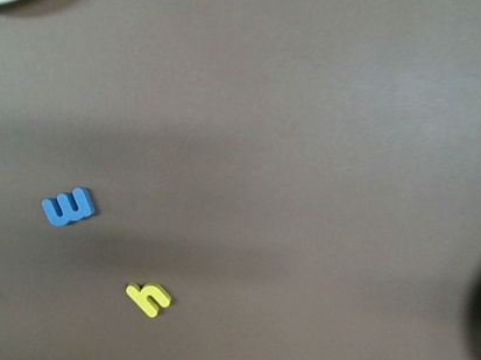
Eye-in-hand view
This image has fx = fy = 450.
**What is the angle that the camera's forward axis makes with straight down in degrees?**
7°.

